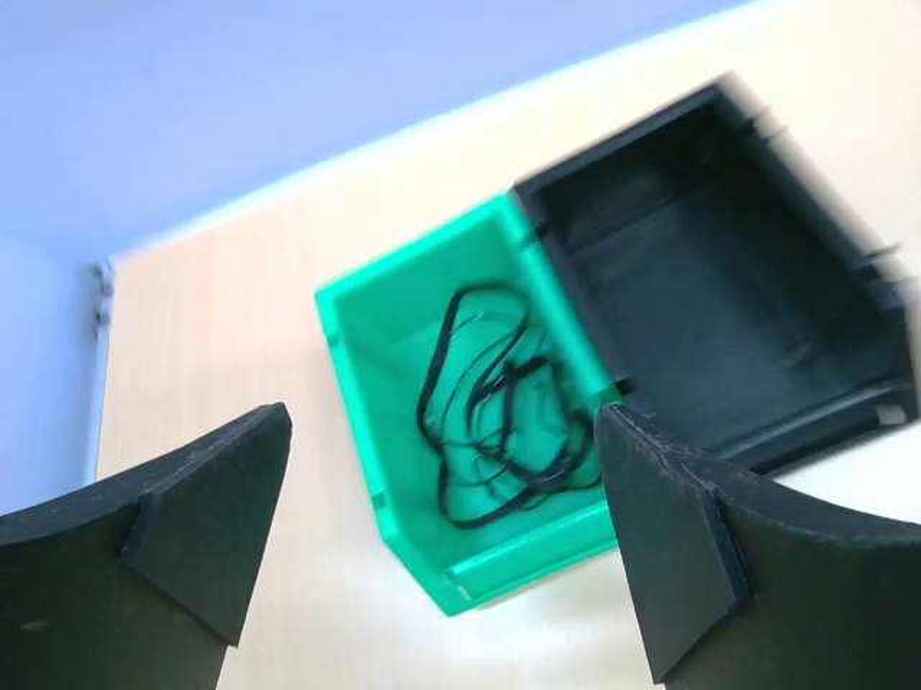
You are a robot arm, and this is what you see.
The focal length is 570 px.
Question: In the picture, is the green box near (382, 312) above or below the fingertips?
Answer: above

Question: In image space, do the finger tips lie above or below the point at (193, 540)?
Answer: above

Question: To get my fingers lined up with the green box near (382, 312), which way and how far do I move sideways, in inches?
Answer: 1.7 left

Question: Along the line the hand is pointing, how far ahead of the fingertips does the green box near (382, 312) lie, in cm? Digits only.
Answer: 14.7

